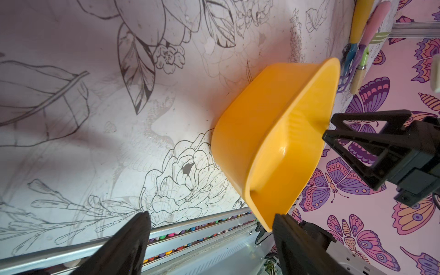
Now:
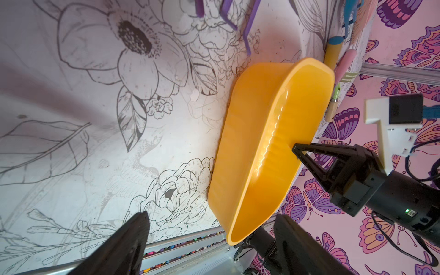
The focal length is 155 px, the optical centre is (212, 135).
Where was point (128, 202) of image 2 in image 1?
[143, 176]
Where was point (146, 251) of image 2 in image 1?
[166, 233]
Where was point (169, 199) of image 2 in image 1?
[187, 175]
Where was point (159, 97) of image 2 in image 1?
[168, 44]
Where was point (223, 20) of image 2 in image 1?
out of view
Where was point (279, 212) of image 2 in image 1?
[299, 196]
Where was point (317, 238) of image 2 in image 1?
[343, 220]
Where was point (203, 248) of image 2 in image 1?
[225, 231]
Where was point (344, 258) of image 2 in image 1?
[375, 240]
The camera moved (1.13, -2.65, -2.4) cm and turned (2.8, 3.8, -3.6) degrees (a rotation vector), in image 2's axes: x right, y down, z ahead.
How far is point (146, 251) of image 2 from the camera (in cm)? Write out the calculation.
In image 1: (166, 233)
Lens distortion: small, but non-square pixels can throw off triangulation
Estimated depth ≈ 20.1 cm
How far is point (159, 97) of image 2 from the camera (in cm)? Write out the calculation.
In image 1: (168, 44)
Lens distortion: small, but non-square pixels can throw off triangulation
Estimated depth ≈ 13.4 cm
